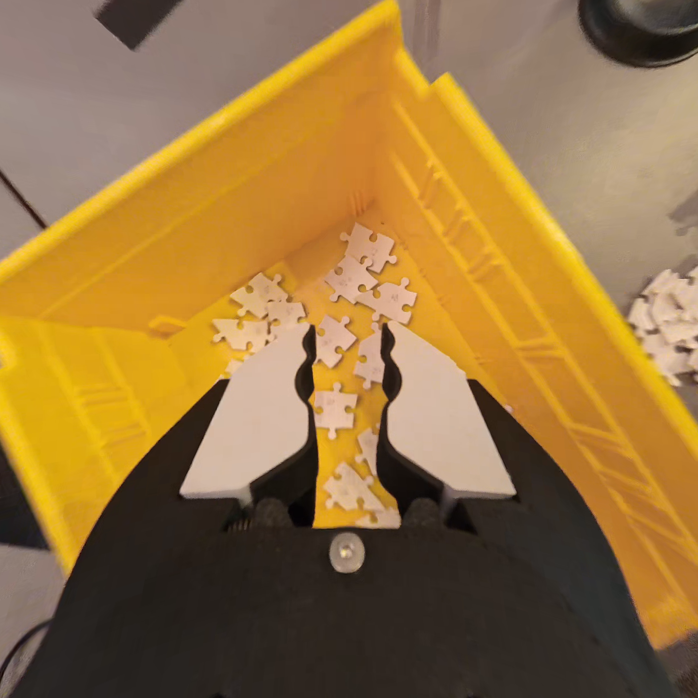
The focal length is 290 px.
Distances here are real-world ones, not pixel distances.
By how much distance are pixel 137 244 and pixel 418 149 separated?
0.138 m

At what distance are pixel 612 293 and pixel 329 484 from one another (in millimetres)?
227

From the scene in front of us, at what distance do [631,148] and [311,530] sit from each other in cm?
29.3

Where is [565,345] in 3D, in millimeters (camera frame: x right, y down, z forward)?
(88, -1, 119)

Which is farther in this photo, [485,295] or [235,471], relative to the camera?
[485,295]

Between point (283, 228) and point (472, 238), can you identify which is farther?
point (283, 228)

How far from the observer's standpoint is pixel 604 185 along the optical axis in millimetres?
196

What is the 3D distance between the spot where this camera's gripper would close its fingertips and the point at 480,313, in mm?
75

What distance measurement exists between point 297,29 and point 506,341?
0.273 metres

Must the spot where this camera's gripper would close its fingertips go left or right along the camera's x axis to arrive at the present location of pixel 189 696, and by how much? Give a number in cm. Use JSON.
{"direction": "left", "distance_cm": 2.0}

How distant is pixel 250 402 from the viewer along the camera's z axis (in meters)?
0.083

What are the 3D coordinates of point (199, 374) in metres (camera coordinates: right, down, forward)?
(-0.109, 0.019, 0.213)

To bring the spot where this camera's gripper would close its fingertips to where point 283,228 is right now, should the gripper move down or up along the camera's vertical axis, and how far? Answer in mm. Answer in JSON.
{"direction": "up", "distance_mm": 65}

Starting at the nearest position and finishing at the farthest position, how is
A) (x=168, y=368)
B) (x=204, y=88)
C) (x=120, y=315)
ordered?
(x=120, y=315), (x=168, y=368), (x=204, y=88)

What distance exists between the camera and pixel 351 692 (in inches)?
1.43

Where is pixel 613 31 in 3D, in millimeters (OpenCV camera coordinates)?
(173, -208, 192)

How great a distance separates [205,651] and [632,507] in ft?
0.595

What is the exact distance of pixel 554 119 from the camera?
201 mm

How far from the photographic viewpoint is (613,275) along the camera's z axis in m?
0.193

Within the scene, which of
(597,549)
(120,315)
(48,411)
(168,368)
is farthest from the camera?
(168,368)

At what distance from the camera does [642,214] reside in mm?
193

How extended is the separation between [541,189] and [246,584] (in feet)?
0.847

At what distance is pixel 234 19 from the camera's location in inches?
8.84

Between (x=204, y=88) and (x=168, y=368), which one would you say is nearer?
(x=168, y=368)

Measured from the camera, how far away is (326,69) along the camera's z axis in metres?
0.112

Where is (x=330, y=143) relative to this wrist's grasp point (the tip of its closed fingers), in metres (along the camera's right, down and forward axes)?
(-0.009, -0.091, 0.001)

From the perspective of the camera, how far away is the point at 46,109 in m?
0.237
